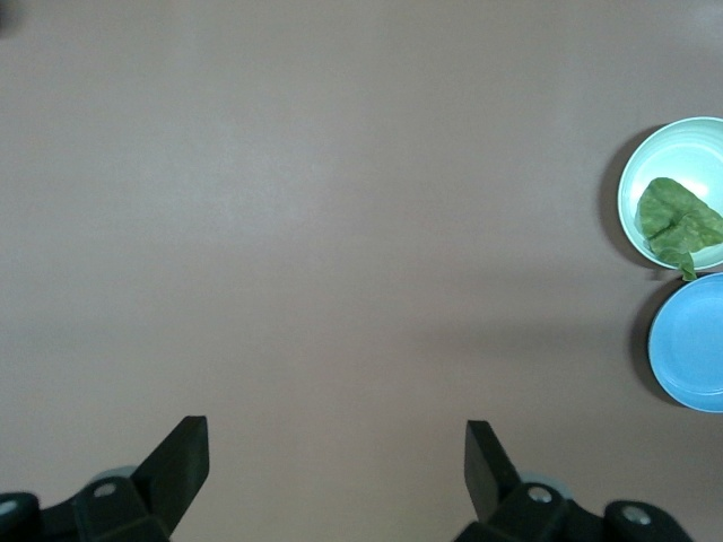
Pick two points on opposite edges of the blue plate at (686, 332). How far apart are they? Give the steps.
True span ≈ 16.7 cm
Opposite edges: (685, 286), (685, 404)
Span in pixels = 404 - 286 = 118 px
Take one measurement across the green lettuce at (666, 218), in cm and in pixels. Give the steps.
True span ≈ 10.3 cm
Opposite edges: (641, 198), (702, 247)
Span in pixels = √((702 - 641)² + (247 - 198)²) = 78 px
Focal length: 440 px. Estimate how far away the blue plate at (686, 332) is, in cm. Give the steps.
Distance = focal length × true span / span in pixels = 440 × 16.7 / 118 = 62.3 cm
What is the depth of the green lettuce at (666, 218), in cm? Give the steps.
Distance = focal length × true span / span in pixels = 440 × 10.3 / 78 = 58.1 cm
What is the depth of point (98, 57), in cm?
60.3
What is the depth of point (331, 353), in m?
0.638
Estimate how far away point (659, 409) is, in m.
0.631
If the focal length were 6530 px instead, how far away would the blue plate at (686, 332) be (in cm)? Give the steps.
Distance = focal length × true span / span in pixels = 6530 × 16.7 / 118 = 924.2 cm
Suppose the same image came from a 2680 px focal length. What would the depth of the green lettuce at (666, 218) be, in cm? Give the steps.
Distance = focal length × true span / span in pixels = 2680 × 10.3 / 78 = 353.9 cm
